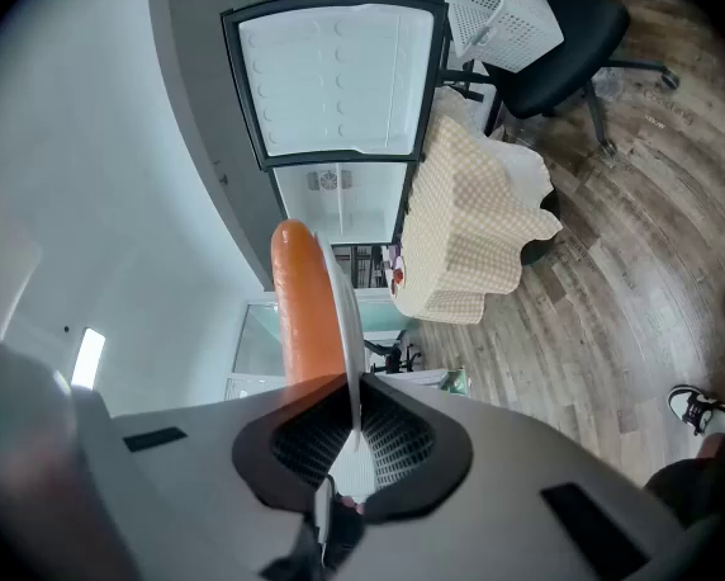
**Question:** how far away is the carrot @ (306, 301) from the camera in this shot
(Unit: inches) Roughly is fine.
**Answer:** 4 inches.

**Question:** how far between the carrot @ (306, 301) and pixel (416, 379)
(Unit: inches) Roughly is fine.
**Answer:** 75 inches.

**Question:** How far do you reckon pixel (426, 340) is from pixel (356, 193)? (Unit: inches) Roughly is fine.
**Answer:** 81 inches.

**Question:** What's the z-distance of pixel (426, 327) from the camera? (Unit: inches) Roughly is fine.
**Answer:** 90 inches.

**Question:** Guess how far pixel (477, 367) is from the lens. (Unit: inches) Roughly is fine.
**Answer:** 50 inches.

